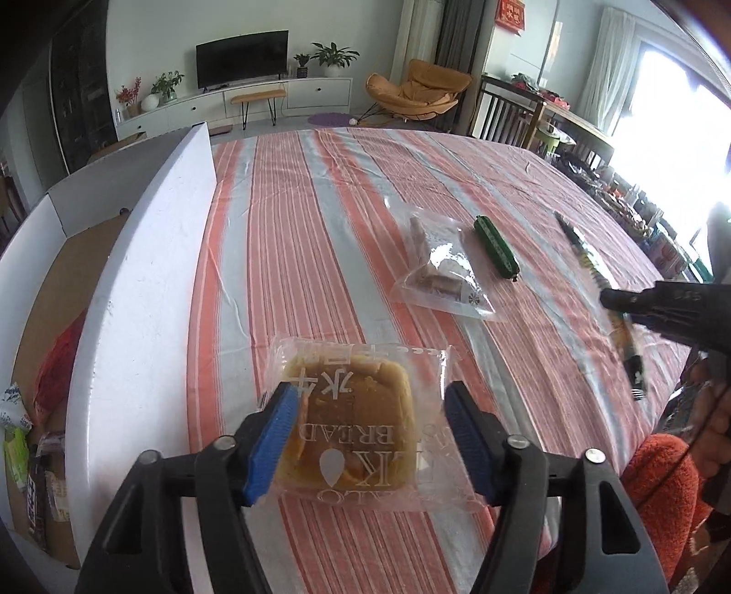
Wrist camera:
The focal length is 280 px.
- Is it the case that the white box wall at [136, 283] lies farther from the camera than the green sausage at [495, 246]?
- no
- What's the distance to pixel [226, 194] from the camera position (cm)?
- 31.0 centimetres
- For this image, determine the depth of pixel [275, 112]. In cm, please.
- 199.6 centimetres
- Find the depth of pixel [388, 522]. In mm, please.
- 132 millimetres
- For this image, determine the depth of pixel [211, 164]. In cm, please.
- 29.5 centimetres
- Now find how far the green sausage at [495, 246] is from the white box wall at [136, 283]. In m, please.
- 0.308 metres
